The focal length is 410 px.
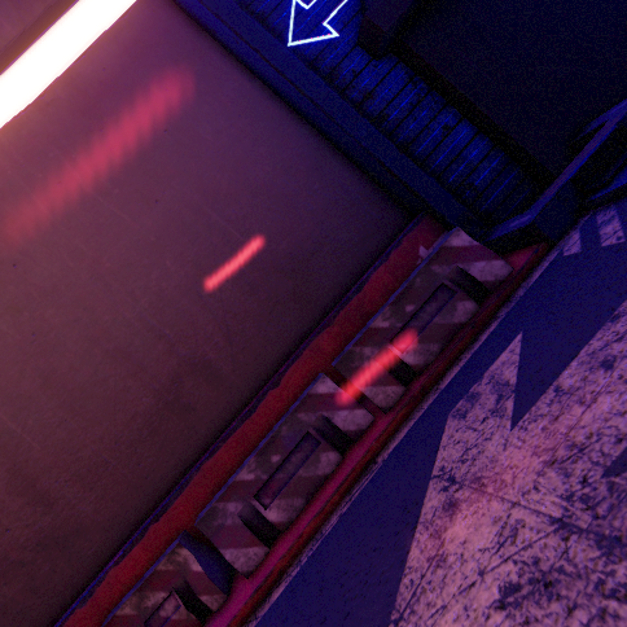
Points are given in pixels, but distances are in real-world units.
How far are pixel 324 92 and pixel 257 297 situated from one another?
11.5ft

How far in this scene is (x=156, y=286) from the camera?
6.93 meters

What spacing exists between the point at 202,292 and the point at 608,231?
5.63 metres

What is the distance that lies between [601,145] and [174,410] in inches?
279

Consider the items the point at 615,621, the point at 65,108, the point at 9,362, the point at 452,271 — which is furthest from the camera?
the point at 65,108

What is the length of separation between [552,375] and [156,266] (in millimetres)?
5982

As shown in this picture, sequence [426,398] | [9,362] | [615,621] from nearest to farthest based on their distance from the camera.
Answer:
1. [615,621]
2. [426,398]
3. [9,362]

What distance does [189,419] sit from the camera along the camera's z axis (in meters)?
6.76

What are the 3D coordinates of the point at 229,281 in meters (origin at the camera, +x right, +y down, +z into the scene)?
(-1.47, -0.56, 7.14)

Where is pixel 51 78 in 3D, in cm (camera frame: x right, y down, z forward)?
(-486, -434, 738)

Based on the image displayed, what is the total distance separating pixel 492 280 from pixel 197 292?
4586mm

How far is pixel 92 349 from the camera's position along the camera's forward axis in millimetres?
6654

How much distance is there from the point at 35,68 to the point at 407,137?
6.82m

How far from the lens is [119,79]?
7.16 metres

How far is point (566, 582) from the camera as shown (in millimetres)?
2066

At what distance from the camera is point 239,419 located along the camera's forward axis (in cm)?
637

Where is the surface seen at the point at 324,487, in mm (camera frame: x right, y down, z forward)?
(120, 2145, 5153)

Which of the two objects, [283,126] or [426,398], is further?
[283,126]

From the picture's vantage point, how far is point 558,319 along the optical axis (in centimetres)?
393

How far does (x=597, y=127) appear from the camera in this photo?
606cm

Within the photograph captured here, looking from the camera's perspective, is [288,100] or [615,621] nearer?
[615,621]

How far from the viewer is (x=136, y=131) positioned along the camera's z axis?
23.4 feet

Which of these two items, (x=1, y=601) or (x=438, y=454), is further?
(x=1, y=601)
